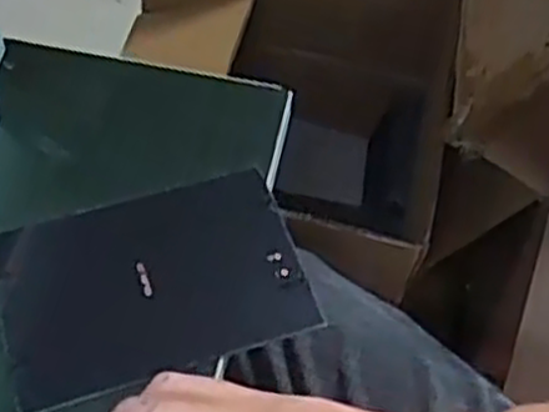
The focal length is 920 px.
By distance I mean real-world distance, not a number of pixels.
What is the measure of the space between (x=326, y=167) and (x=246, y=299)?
59.3 cm

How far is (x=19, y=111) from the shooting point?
518mm

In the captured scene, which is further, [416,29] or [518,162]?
[416,29]

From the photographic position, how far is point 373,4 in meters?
0.90

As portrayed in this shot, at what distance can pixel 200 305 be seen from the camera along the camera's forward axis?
45.7 centimetres

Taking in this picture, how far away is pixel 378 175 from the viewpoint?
3.064 ft

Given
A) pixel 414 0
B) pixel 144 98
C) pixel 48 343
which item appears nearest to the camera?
pixel 48 343

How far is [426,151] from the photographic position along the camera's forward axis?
91.6 centimetres

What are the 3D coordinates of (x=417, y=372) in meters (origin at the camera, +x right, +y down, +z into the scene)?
(0.093, 0.108, 0.591)

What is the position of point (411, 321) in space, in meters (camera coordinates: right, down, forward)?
(0.096, 0.081, 0.643)

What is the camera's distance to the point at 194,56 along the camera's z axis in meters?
1.03

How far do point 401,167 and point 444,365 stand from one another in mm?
350

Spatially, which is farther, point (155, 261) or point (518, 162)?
point (518, 162)

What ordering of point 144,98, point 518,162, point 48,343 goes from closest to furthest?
point 48,343, point 144,98, point 518,162

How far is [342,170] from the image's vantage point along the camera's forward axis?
1.05m

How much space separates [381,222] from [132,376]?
54.9 centimetres

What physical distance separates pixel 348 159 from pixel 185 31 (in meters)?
0.24

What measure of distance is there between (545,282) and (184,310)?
377mm

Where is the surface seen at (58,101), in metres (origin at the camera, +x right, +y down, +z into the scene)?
(-0.124, -0.060, 0.529)

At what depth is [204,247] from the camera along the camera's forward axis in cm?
47.7

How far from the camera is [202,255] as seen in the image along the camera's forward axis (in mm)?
474

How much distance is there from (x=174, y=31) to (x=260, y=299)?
2.043 ft

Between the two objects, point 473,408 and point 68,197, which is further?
point 473,408
